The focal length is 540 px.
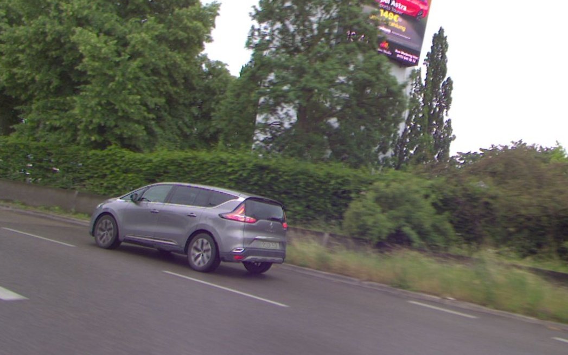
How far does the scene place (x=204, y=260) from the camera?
413 inches

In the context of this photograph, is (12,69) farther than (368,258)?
Yes

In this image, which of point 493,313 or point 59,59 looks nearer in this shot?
point 493,313

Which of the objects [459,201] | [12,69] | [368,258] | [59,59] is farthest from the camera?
[12,69]

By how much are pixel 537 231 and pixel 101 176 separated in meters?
15.8

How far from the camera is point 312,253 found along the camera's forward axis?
13796 millimetres

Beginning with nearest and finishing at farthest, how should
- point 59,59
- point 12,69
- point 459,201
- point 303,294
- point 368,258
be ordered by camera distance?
point 303,294 → point 368,258 → point 459,201 → point 59,59 → point 12,69

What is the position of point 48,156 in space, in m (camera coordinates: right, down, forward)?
(-9.05, -0.75, 22.59)

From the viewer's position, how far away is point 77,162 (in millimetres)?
21812

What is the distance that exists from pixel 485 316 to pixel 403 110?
1081 cm

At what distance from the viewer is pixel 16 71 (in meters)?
24.5

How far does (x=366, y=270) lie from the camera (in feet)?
40.9

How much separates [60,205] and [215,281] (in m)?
13.0

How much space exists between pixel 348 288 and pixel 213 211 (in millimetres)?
3449

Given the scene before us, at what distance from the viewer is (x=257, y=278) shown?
36.9ft

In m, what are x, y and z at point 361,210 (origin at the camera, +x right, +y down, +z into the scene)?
(2.12, 0.88, 14.53)

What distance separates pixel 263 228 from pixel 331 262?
356 cm

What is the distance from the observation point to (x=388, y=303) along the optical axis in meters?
9.84

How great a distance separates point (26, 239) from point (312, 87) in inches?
381

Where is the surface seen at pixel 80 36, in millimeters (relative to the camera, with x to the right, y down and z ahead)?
(-7126, -4829, 20656)

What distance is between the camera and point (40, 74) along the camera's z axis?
23560 mm

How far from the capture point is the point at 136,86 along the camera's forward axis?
2196 cm

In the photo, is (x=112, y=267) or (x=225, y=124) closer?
(x=112, y=267)
